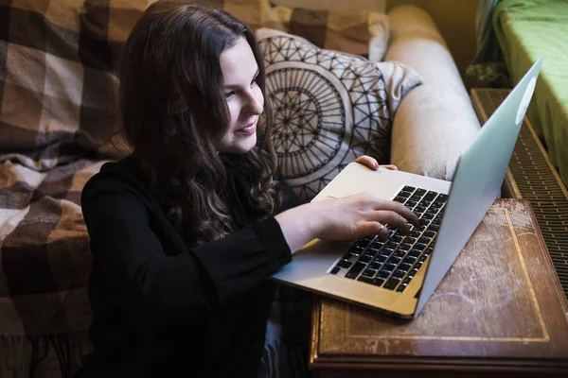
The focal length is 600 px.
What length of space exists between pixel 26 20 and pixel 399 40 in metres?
1.03

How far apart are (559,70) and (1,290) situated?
122cm

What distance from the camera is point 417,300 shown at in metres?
0.74

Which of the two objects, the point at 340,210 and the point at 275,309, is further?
the point at 275,309

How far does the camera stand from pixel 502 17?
158 cm

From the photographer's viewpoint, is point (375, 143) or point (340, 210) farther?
point (375, 143)

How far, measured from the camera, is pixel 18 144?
1543 mm

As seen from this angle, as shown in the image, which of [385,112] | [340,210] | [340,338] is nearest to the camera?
[340,338]

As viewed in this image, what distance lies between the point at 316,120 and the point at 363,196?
0.68 meters

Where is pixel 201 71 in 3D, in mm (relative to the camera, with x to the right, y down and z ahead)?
(-120, -171, 872)

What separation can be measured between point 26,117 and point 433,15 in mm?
1328

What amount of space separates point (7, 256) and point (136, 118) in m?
0.52

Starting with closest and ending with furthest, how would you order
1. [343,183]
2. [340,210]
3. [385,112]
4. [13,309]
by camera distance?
1. [340,210]
2. [343,183]
3. [13,309]
4. [385,112]

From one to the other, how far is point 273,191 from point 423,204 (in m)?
0.29

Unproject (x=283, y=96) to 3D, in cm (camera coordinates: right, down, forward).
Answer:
(0, -24, 157)

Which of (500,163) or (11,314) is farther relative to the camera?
(11,314)

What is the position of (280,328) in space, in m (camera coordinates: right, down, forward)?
(-0.01, 0.31, 1.33)

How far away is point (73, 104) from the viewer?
1.60m

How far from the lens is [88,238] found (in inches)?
49.7

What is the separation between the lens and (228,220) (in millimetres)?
1000

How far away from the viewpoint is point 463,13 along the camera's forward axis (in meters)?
2.02

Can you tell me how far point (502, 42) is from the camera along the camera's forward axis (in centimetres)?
159

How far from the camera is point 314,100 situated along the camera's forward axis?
155 centimetres
